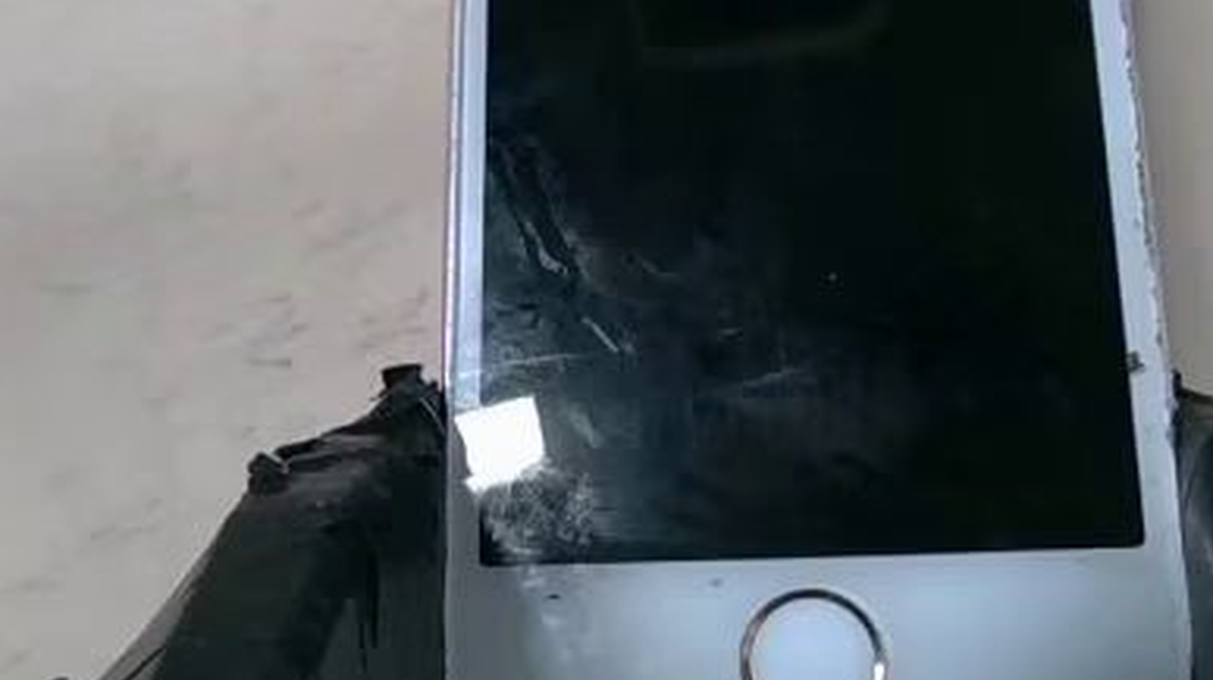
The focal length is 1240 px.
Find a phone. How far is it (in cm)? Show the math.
Location: (813, 380)
Opposite edges: (452, 188), (1142, 188)
Size in the image = 1142 - 452 = 690 px
Real size ≈ 5.5 cm
Distance = focal length · real size / size in the image = 1240 · 5.5 / 690 = 9.9 cm
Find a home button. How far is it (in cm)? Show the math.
Location: (813, 662)
Opposite edges: (744, 662), (885, 662)
Size in the image = 885 - 744 = 141 px
Real size ≈ 1.0 cm
Distance = focal length · real size / size in the image = 1240 · 1.0 / 141 = 8.8 cm
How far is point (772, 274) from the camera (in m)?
0.10
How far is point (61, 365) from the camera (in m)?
0.12
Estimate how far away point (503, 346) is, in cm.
9.9
